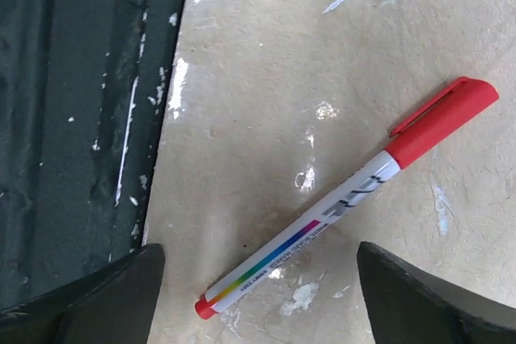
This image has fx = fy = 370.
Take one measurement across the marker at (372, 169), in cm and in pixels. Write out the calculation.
Physical size ≈ 13.9 cm
Opposite edges: (195, 306), (485, 82)
Apparent size = √((485 - 195)² + (306 - 82)²) = 366 px
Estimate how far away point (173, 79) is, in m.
0.130
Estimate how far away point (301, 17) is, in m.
0.125
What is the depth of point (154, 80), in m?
0.128
